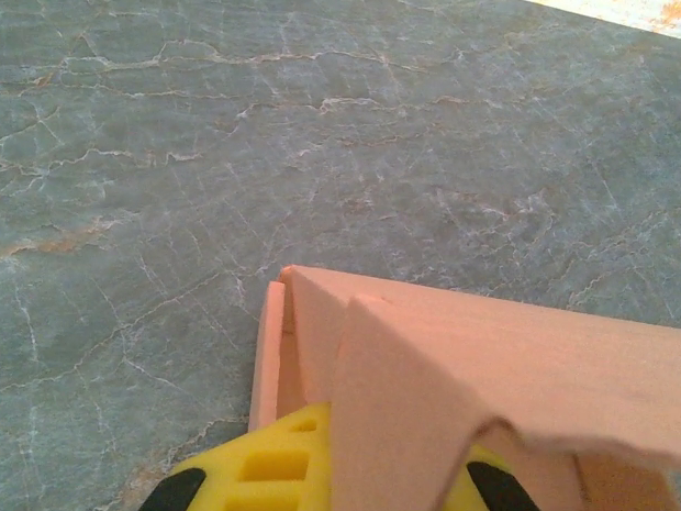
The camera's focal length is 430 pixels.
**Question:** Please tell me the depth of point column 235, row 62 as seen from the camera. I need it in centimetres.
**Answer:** Point column 235, row 62 is at a depth of 24.6 centimeters.

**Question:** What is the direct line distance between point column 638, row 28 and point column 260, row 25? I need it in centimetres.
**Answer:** The segment joining point column 638, row 28 and point column 260, row 25 has a length of 38.6 centimeters.

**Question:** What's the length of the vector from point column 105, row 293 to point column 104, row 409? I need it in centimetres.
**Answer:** From point column 105, row 293 to point column 104, row 409 it is 4.5 centimeters.

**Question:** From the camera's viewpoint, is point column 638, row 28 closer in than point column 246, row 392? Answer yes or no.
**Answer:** no

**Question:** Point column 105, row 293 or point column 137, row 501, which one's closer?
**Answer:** Comparing how far point column 137, row 501 and point column 105, row 293 are from the camera, the nearer is point column 137, row 501.

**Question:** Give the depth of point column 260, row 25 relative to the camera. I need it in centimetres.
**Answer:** The range from the camera to point column 260, row 25 is 26.6 centimeters.

